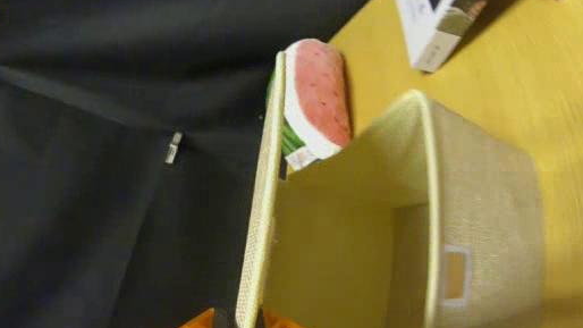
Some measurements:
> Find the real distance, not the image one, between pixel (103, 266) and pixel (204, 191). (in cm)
Straight line: 42.9 cm.
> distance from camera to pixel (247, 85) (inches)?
About 41.4 in from the camera.
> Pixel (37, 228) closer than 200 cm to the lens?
Yep
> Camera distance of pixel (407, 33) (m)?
0.508 m or so.
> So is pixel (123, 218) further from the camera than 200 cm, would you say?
Nope
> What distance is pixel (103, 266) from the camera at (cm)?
96.6 cm from the camera.
